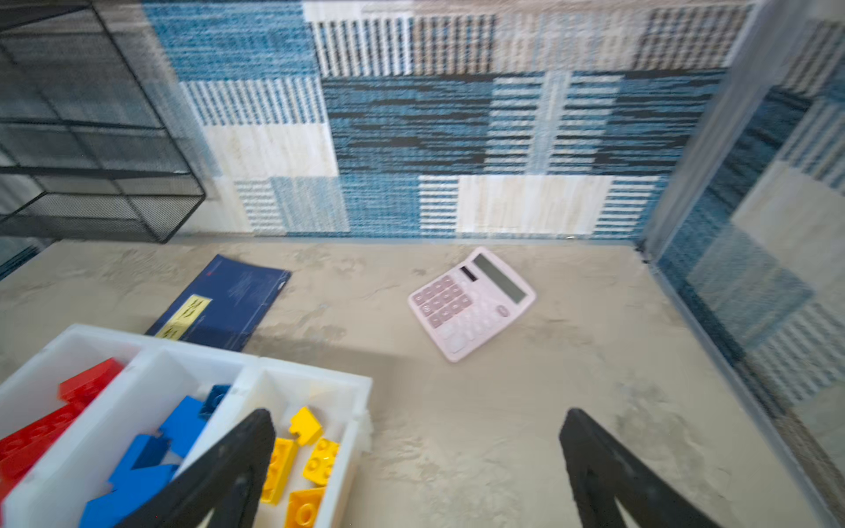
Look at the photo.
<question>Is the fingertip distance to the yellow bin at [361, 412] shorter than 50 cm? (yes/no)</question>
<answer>Yes</answer>
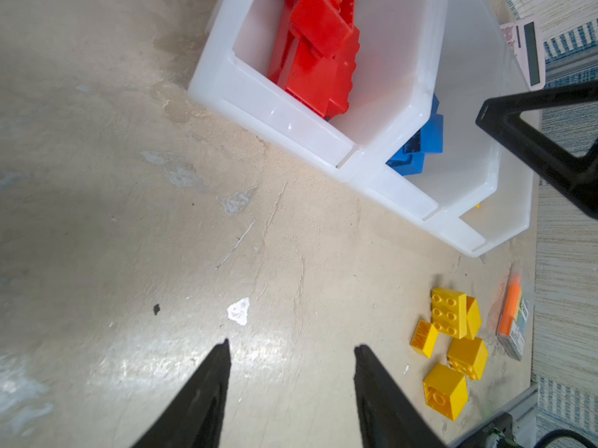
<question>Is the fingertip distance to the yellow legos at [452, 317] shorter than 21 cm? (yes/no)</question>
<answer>No</answer>
